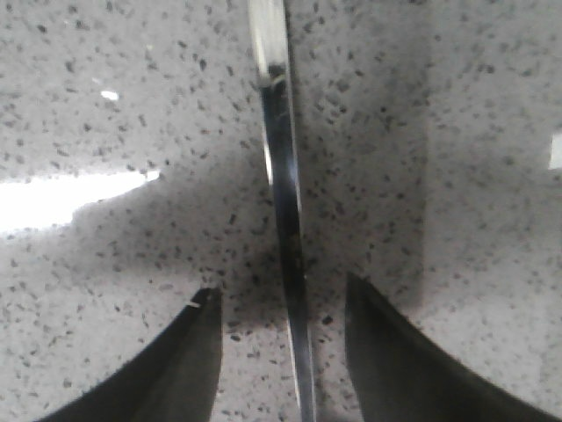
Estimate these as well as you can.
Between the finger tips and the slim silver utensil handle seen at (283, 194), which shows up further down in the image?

In the image, the finger tips appear further down.

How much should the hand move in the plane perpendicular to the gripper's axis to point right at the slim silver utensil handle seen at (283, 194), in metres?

Aiming the tool tip at the slim silver utensil handle seen at (283, 194) without moving forward requires 0.002m to the left and 0.029m up.

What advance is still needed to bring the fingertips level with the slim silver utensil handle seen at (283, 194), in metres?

To be level with the slim silver utensil handle seen at (283, 194), the gripper must still advance 0.018m.

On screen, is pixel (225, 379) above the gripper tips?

No.

